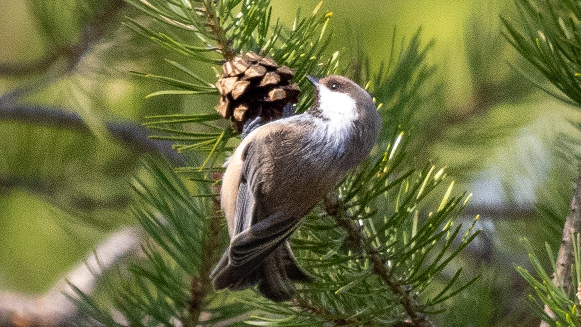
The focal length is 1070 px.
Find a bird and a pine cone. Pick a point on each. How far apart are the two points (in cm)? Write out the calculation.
Bird: at (289, 183), depth ≈ 52.7 cm
Pine cone: at (254, 89), depth ≈ 49.0 cm
Offset in the image plane ≈ 4.7 cm
Depth offset = 52.7 - 49.0 = 3.7 cm
Straight-line distance = √(offset in the image plane² + depth offset²) = √(4.7² + 3.7²) = 6.0 cm
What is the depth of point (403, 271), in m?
0.524
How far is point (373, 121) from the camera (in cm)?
54.0
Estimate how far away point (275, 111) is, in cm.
51.1
